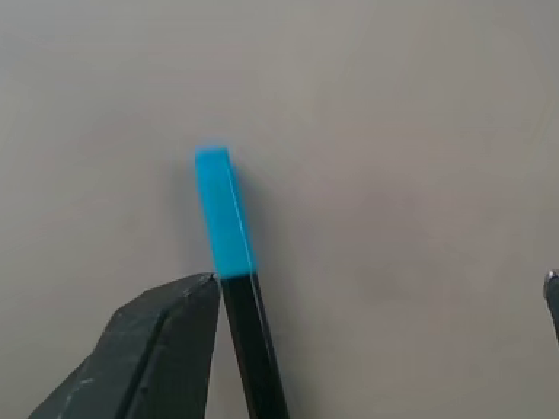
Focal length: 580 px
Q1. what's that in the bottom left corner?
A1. that looks like one of the gripper's dark fingers.

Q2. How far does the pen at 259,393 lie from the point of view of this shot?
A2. The camera is separated from the pen at 259,393 by 15.2 centimeters.

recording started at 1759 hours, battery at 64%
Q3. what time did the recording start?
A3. 1759 hours

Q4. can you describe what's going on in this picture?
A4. a slim black stick with a bright blue end is in view against a plain, pale greyish surface. a dark gripper finger is right beside it on the left, and a bit of another dark part shows at the right edge. the rest of the surface looks empty.

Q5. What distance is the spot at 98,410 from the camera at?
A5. The photo places the spot at 98,410 at a depth of 6.1 centimeters.

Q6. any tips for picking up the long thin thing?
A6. grip it gently across its narrow sides so it doesn't twist or slip.

